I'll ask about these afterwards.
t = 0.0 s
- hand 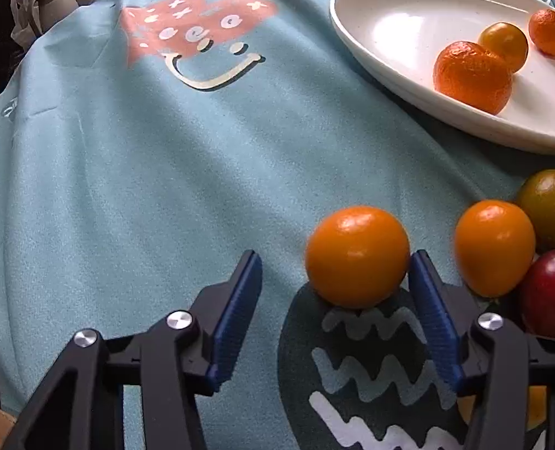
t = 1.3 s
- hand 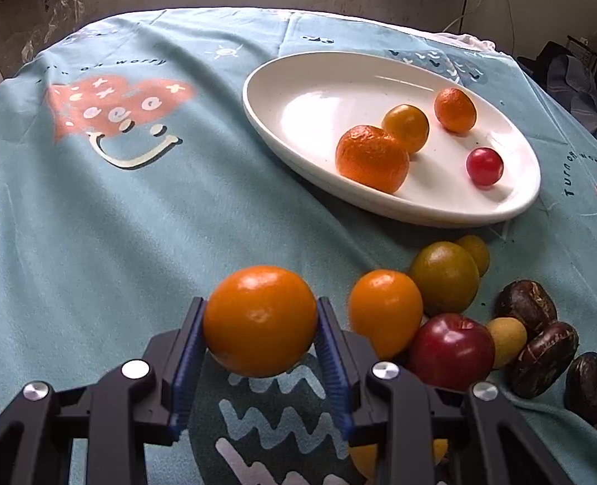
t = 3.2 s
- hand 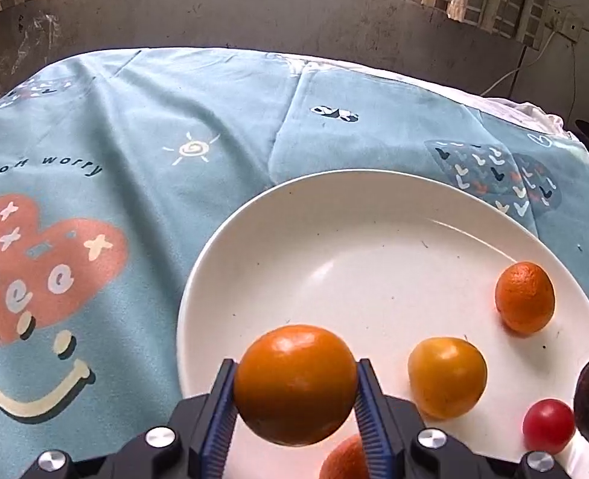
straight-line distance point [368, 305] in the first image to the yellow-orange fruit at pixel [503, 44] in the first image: 7.3 inches
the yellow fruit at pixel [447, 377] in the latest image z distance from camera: 5.6 inches
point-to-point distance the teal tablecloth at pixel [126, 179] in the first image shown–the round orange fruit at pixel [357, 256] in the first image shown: 5.0 inches
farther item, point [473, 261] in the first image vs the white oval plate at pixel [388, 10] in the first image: the white oval plate at pixel [388, 10] in the first image
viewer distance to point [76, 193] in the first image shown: 6.4 inches
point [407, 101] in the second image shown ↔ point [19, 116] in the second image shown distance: 15.3 inches
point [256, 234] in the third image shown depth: 8.2 inches
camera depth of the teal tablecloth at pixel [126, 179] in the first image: 6.6 inches
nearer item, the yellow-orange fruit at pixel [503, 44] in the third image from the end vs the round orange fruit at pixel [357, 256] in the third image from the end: the round orange fruit
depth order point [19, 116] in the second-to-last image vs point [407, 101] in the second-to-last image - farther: point [407, 101] in the second-to-last image
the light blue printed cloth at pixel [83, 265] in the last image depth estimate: 7.5 inches
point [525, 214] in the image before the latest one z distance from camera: 9.2 inches
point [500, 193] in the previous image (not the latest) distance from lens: 9.2 inches
